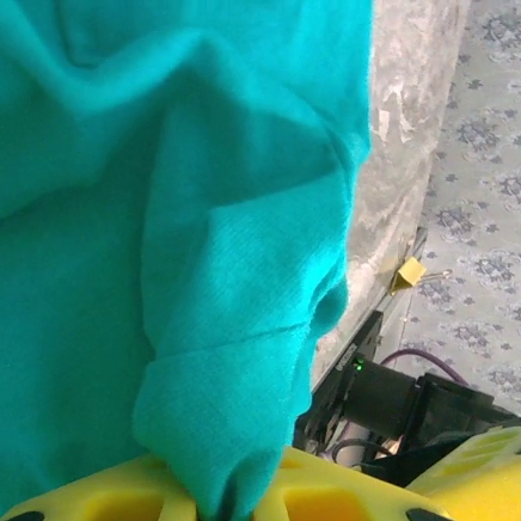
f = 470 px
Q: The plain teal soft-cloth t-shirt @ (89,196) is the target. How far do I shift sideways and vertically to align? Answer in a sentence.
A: Shift 1.1 inches to the left and 1.9 inches up.
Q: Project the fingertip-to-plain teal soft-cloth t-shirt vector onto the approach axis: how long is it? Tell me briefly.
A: Still 1.0 inches.
